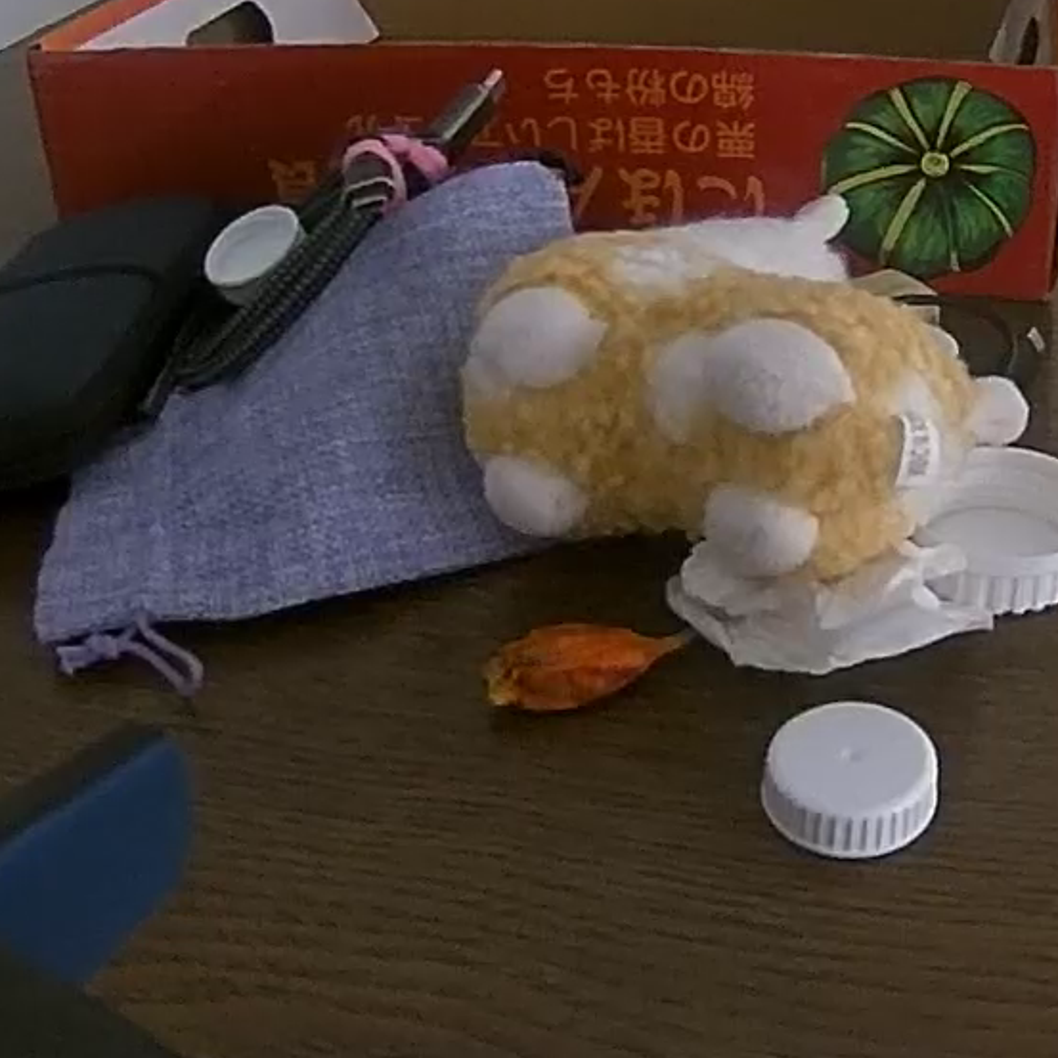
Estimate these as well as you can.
toward the red cardboard box seen at (925, 71), the camera-relative depth direction for the yellow plush toy: farther
Measured along the camera's axes, the move that sends the orange dried petal seen at (563, 666) to where the white cap seen at (850, 779) is comes to 50 mm to the right, 15 mm down and 28 mm back.
compared to the yellow plush toy, the red cardboard box seen at (925, 71) is more to the right in this shot.
Along the image's vertical axis, the yellow plush toy is displaced from the red cardboard box seen at (925, 71) in this direction: down.
